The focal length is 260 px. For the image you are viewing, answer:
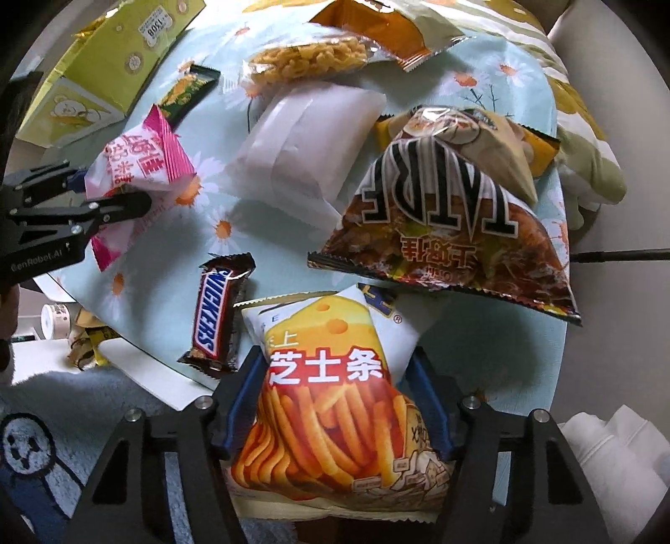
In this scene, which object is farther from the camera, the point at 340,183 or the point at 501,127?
the point at 340,183

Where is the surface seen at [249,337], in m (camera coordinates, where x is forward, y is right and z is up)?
(0.144, -0.051, -0.030)

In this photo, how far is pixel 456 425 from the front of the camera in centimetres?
6.4

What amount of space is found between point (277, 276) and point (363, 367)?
0.275 feet

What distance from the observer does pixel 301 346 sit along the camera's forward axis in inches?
3.52

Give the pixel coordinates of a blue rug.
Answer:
(63, 418)

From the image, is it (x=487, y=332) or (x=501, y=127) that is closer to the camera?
(x=501, y=127)

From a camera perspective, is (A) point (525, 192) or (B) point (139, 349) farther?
(B) point (139, 349)

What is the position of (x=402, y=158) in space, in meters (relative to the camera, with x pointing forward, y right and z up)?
(0.079, 0.023, 0.044)

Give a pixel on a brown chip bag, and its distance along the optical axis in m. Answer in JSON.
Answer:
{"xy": [452, 218], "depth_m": 0.080}

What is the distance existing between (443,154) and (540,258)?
0.169 ft

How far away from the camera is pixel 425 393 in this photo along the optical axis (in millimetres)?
84

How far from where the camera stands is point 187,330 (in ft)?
0.485

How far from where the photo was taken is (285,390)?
79 mm

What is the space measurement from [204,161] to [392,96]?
14.6 cm

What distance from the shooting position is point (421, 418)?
7.9 centimetres

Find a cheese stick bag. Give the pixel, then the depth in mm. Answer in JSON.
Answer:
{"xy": [330, 401], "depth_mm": 75}

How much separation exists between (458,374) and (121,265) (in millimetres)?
256

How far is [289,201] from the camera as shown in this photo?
12.5cm

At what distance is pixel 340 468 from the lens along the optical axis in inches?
2.38
